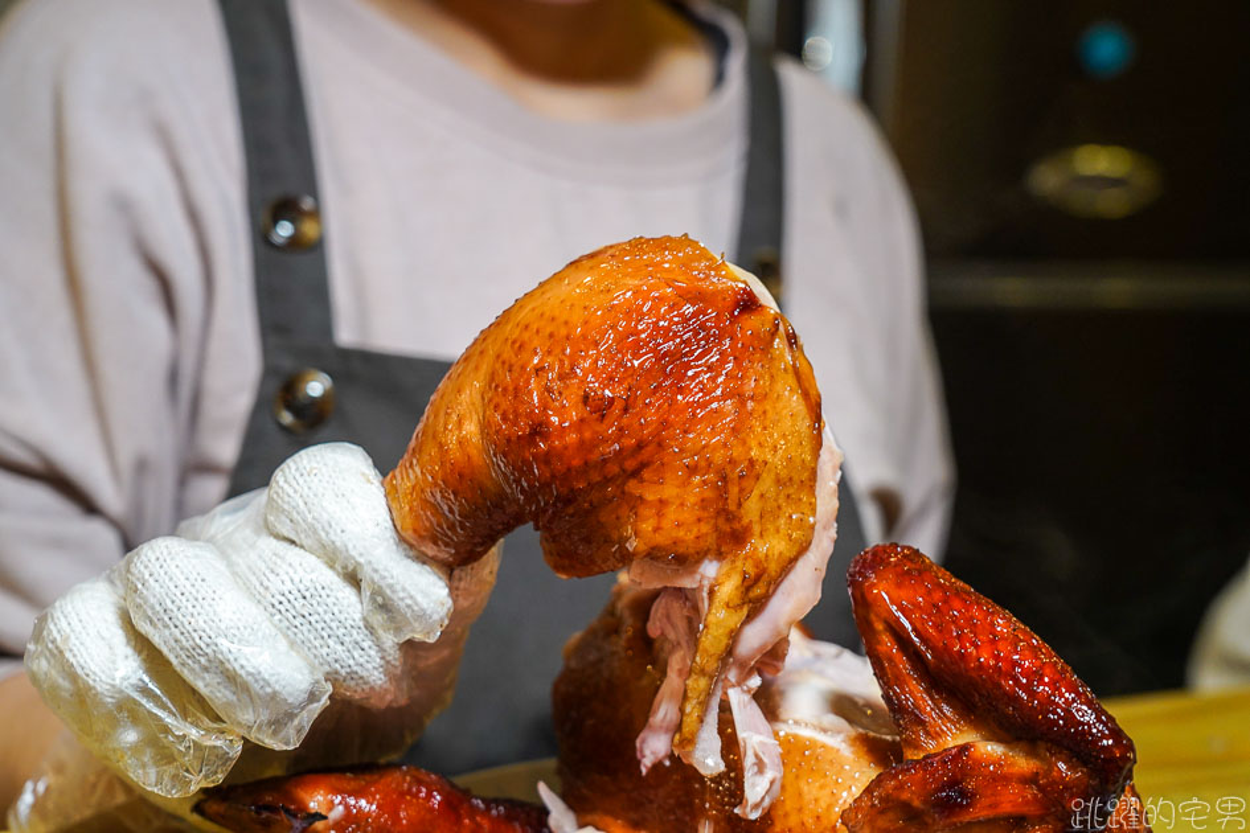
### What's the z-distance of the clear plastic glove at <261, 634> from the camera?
Maybe 0.463 meters.

